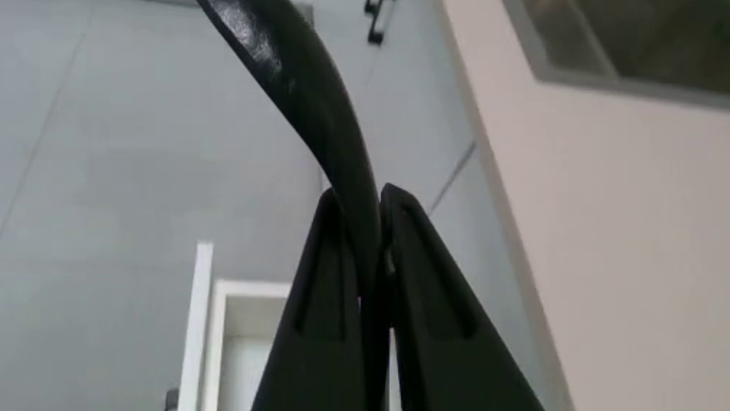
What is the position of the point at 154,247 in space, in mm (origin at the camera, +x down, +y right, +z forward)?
(99, -492, 1051)

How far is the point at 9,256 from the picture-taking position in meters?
0.983

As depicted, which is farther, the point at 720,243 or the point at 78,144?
the point at 78,144

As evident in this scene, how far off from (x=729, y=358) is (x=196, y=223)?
102.2cm

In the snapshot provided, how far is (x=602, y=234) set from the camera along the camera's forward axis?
341 millimetres

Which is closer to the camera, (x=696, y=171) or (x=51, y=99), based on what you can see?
(x=696, y=171)

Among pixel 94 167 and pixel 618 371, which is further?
pixel 94 167

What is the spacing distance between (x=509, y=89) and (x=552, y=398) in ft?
0.839

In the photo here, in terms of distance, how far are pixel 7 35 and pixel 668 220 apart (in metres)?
1.735

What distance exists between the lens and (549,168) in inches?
14.51

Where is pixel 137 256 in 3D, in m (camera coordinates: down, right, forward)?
(0.117, -0.524, 1.032)

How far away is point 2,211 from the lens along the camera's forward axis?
40.89 inches

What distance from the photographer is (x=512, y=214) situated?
1.096 ft

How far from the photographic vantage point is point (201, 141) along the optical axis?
4.063 ft

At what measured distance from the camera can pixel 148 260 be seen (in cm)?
103.1

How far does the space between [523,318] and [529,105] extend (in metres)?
0.183

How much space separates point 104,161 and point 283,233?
50.9 cm

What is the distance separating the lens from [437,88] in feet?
1.751

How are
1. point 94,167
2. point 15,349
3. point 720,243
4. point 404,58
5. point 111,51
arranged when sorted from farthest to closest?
point 111,51 → point 94,167 → point 15,349 → point 404,58 → point 720,243

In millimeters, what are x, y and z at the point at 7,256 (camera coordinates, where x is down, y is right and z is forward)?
(114, -798, 983)

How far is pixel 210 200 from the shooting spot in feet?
3.740

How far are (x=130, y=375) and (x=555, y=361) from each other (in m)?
0.883

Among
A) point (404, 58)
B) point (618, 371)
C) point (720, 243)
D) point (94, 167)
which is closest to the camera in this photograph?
point (618, 371)
